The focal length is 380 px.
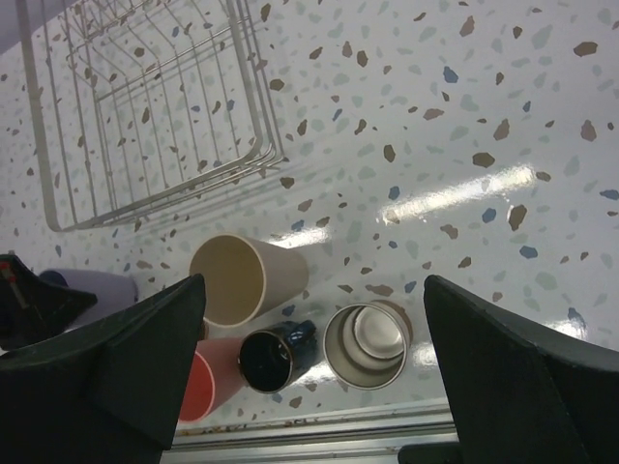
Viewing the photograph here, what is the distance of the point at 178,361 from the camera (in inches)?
4.81

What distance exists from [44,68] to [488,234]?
76.0 cm

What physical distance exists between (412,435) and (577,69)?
15.77 inches

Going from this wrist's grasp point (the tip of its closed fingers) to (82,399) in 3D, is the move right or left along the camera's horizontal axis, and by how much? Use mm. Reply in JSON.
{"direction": "left", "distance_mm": 45}

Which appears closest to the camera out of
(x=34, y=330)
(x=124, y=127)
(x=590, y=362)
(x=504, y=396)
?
(x=590, y=362)

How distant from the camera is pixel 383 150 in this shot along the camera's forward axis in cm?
42.8

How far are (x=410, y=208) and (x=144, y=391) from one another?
0.355m

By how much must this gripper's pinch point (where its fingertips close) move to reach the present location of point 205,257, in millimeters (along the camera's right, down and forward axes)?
(-107, 1, 221)

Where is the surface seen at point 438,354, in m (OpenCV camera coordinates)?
(0.042, 0.040, 0.131)

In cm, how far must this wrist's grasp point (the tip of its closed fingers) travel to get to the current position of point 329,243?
29.8

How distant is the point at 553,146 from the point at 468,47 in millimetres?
136

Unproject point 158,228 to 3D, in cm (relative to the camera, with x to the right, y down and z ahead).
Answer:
(-22.8, -1.3, 54.3)

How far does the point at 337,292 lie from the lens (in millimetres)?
441

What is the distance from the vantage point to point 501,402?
0.278 feet

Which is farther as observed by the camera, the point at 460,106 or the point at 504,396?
the point at 460,106

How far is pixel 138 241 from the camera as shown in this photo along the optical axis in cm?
55.5

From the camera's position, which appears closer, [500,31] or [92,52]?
[500,31]

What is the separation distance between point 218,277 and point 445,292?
0.992 ft

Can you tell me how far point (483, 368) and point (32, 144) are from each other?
2.629 ft

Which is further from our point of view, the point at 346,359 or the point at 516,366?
the point at 346,359

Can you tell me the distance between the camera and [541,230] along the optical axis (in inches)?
14.44

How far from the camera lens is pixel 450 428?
1.254 ft

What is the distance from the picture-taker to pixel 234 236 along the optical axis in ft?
1.130

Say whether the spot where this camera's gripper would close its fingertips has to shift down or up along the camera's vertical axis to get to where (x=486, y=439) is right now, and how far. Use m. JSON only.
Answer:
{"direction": "down", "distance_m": 0.032}

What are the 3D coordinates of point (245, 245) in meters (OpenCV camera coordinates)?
(-0.072, 0.007, 0.380)

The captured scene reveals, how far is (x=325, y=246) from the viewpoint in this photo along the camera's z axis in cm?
44.8

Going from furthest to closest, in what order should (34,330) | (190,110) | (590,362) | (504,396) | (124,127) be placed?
(124,127)
(190,110)
(34,330)
(504,396)
(590,362)
